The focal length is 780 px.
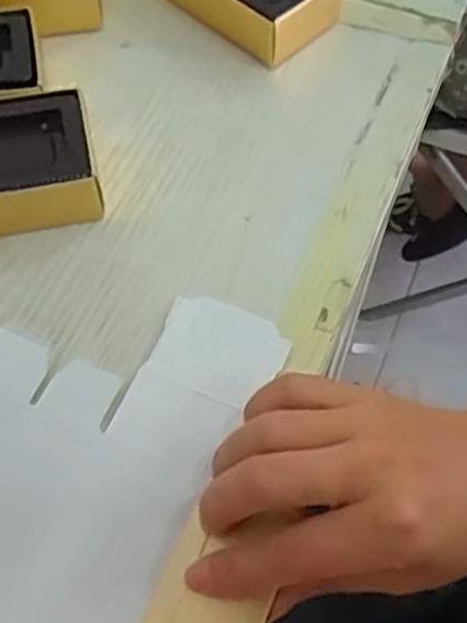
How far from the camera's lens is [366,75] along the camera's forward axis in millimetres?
404

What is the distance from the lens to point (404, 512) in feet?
0.808

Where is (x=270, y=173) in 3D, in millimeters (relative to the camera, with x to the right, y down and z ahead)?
(18, -67, 370)

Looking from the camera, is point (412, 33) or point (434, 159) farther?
point (434, 159)

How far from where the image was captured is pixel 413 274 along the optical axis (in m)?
1.122

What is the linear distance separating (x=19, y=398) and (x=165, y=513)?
0.073m

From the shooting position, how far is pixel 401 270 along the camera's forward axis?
3.712ft

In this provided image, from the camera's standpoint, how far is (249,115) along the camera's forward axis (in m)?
0.388

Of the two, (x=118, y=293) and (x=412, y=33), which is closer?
(x=118, y=293)

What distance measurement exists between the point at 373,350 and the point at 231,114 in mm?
784

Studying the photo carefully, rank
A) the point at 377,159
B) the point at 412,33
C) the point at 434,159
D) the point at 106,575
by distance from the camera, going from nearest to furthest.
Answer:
the point at 106,575 → the point at 377,159 → the point at 412,33 → the point at 434,159

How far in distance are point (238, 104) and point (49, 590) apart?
0.243m

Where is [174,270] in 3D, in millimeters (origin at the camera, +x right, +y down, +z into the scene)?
(-26, -18, 339)

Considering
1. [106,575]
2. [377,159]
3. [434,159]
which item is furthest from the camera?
[434,159]

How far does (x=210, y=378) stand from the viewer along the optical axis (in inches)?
12.36

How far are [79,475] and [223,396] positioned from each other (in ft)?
0.204

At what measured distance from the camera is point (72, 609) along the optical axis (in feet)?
0.904

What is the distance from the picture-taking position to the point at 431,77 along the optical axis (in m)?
0.402

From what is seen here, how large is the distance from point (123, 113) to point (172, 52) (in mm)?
51

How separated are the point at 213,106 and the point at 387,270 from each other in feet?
2.579

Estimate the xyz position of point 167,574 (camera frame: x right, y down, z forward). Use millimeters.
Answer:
(-23, 94, 282)

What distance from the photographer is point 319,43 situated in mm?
415

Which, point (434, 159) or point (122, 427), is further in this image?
point (434, 159)
